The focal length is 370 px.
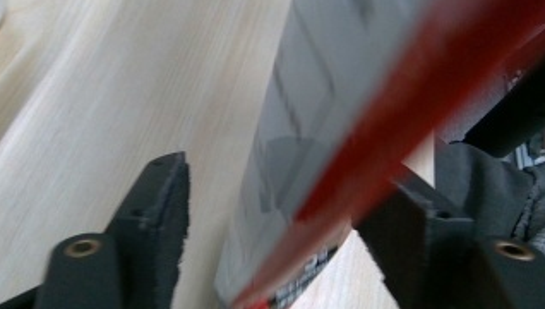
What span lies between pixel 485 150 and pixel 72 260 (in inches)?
20.00

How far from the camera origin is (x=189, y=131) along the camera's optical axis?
0.181 meters

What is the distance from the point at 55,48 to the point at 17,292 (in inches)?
4.52

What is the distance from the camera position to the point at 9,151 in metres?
0.149

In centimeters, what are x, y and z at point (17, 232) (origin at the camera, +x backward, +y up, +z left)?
(-13.7, -3.1, 10.0)

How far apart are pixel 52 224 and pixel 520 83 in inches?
18.06

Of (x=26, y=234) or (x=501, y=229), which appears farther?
(x=501, y=229)

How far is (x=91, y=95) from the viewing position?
172 mm

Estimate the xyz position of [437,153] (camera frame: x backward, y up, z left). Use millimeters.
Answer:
(-358, 1, -152)

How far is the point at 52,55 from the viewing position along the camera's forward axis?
174mm

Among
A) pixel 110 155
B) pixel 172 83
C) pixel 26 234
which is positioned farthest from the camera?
pixel 172 83

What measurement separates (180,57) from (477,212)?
26.1cm

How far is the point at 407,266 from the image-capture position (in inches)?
2.99

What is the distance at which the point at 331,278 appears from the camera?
0.570ft

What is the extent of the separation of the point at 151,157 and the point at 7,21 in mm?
101

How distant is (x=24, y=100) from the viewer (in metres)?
0.160

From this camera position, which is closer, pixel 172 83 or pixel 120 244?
pixel 120 244

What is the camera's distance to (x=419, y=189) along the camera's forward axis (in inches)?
3.14

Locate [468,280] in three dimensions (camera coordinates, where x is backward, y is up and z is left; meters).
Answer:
(-0.068, -0.022, -0.034)

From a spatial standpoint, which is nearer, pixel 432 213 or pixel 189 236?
pixel 432 213

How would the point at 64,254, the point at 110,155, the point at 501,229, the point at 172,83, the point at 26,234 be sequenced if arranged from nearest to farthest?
the point at 64,254 → the point at 26,234 → the point at 110,155 → the point at 172,83 → the point at 501,229

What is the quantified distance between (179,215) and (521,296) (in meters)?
0.069

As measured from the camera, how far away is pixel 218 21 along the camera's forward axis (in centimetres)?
21.8
